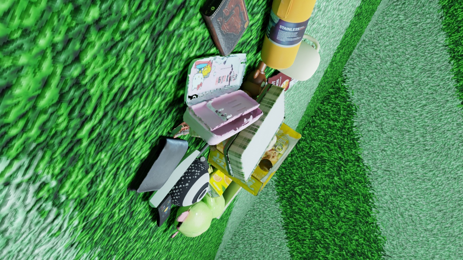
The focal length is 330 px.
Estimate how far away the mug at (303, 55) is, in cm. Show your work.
Edges: (318, 41), (292, 78)
Actual span ≈ 11.9 cm
Span in the image = √((318 - 292)² + (78 - 41)²) = 45 px
Depth = focal length × actual span / span in the image = 330 × 11.9 / 45 = 87.3 cm
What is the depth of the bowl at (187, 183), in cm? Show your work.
Edges: (206, 161), (172, 204)
Actual span ≈ 12.9 cm
Span in the image = √((206 - 172)² + (204 - 161)²) = 55 px
Depth = focal length × actual span / span in the image = 330 × 12.9 / 55 = 77.4 cm
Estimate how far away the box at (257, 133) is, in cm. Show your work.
Edges: (279, 86), (228, 174)
Actual span ≈ 22.1 cm
Span in the image = √((279 - 228)² + (174 - 86)²) = 102 px
Depth = focal length × actual span / span in the image = 330 × 22.1 / 102 = 71.5 cm
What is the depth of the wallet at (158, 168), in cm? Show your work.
Edges: (177, 138), (140, 192)
Actual span ≈ 11.8 cm
Span in the image = √((177 - 140)² + (192 - 138)²) = 65 px
Depth = focal length × actual span / span in the image = 330 × 11.8 / 65 = 59.9 cm
